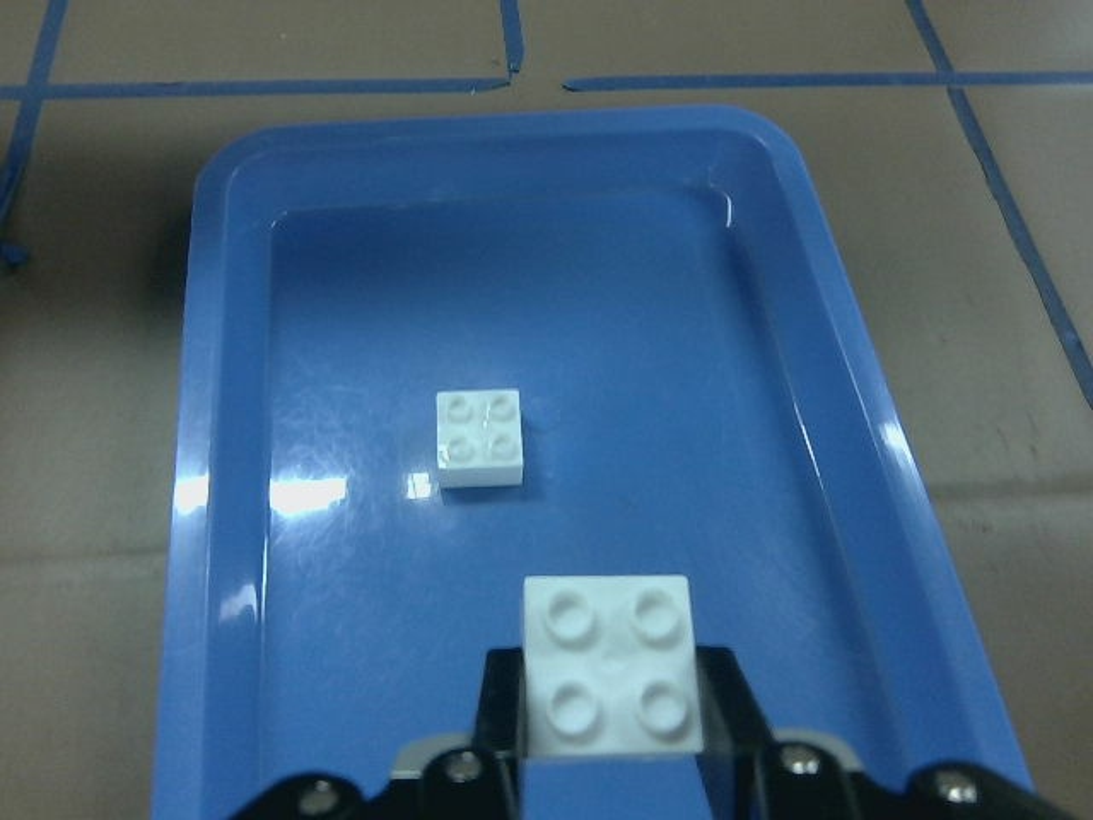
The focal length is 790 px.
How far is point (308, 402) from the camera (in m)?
0.322
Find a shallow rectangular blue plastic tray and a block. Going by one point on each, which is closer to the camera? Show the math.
Shallow rectangular blue plastic tray: at (632, 269), depth ≈ 36.3 cm
Block: at (608, 639), depth ≈ 14.6 cm
Comparison: 14.6 < 36.3
Closer: block
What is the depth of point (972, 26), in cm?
46.1
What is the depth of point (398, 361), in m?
0.334
